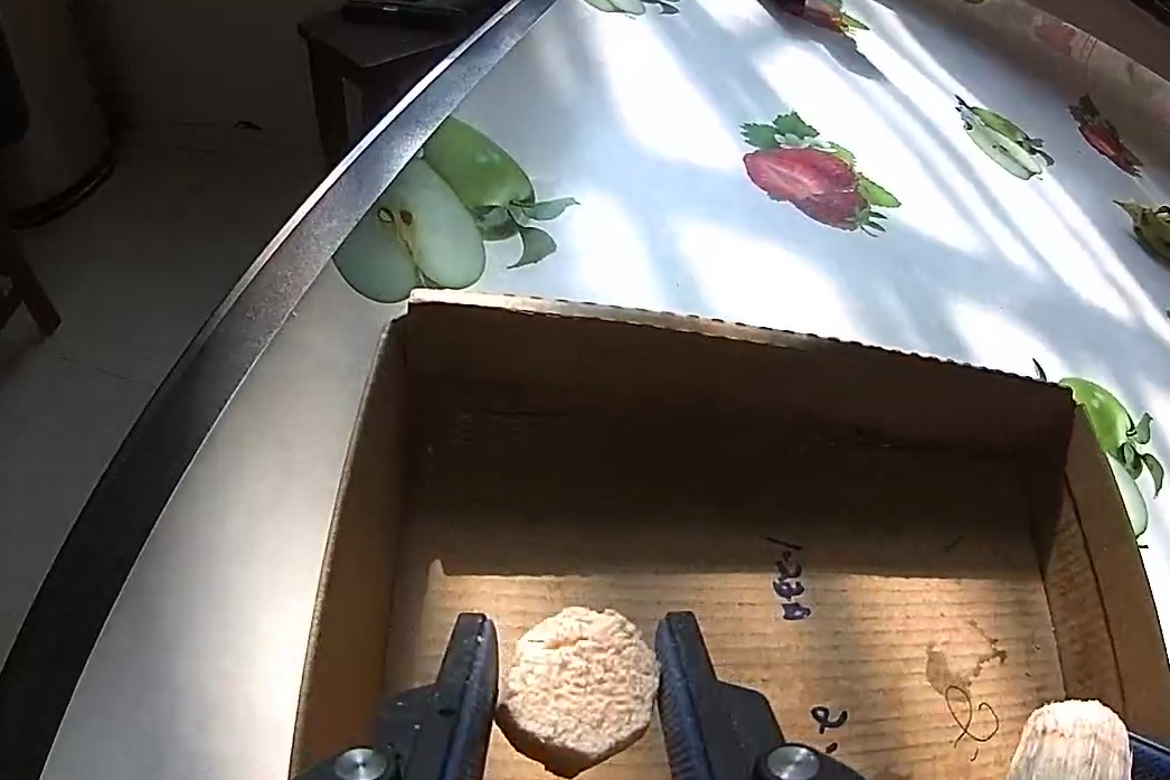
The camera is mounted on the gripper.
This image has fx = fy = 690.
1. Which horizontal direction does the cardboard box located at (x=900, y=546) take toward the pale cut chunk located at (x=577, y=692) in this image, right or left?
left
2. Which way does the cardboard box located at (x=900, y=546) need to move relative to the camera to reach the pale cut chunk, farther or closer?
closer
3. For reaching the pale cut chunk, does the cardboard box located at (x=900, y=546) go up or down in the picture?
down
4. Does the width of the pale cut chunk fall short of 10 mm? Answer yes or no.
no
